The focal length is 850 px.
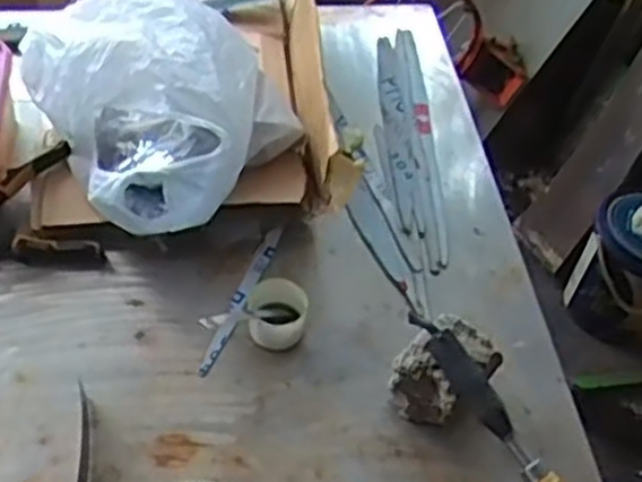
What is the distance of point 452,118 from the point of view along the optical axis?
4.386 feet

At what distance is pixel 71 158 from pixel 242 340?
328 millimetres

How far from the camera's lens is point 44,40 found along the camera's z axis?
1.020 m

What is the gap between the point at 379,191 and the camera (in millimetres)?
1159

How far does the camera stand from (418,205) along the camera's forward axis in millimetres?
1157

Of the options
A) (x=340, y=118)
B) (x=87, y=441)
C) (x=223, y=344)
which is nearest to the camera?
(x=87, y=441)

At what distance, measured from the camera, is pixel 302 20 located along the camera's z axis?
1.216 m

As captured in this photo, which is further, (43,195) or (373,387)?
(43,195)

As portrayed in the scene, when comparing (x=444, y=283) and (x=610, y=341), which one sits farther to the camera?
(x=610, y=341)

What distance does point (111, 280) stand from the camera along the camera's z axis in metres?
1.032

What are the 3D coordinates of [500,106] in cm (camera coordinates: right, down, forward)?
(44.4, -33.2, 210.9)

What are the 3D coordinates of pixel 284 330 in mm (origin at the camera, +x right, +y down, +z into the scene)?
(-41, 101, 960)

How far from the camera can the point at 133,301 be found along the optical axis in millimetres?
1015

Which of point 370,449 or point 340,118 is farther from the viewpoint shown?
point 340,118

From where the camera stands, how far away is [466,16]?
6.583 ft

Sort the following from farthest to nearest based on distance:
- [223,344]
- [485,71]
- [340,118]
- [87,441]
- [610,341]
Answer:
1. [485,71]
2. [610,341]
3. [340,118]
4. [223,344]
5. [87,441]

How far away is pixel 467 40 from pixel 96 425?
1.493 meters

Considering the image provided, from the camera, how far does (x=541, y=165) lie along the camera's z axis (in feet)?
7.197

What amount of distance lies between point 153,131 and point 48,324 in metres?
0.255

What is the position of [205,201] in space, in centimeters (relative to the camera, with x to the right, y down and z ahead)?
(-13.1, -4.4, 96.0)

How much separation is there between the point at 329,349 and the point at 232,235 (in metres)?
0.200

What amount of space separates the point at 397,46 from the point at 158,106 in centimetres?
53.9

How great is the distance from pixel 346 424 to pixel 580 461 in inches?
10.43
